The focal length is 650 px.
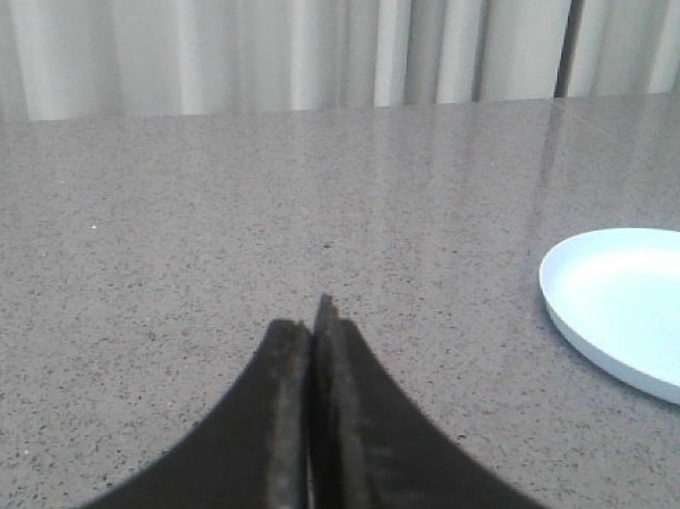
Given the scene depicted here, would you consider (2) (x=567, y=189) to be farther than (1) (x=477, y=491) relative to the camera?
Yes

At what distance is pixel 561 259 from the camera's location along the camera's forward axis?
46.6cm

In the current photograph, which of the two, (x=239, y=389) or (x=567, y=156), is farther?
(x=567, y=156)

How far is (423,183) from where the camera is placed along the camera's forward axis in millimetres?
607

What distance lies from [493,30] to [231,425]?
828mm

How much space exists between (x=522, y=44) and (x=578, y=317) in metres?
0.509

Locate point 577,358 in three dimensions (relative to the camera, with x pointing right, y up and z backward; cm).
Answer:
(14.0, -6.1, -39.4)

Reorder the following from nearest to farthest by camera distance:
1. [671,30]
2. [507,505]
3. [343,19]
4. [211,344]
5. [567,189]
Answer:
1. [507,505]
2. [211,344]
3. [567,189]
4. [343,19]
5. [671,30]

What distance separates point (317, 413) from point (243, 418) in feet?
0.086

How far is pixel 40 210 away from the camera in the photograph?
54.5 centimetres

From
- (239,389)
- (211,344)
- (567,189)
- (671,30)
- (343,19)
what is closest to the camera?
(239,389)

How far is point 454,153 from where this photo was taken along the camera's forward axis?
675mm

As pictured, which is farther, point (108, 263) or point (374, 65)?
point (374, 65)

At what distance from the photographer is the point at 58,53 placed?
2.305 ft

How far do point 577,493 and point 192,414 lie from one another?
19.2cm

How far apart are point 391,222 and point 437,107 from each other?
1.075 feet

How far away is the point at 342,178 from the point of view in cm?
61.3

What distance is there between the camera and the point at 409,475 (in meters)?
0.072

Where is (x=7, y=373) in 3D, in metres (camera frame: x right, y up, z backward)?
(-0.190, -0.068, -0.370)

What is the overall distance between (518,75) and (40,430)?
0.717m

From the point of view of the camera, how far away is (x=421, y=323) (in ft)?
1.372

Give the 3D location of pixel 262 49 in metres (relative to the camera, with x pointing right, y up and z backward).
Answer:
(-0.094, 0.248, -0.767)

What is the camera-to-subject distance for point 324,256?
0.487 m
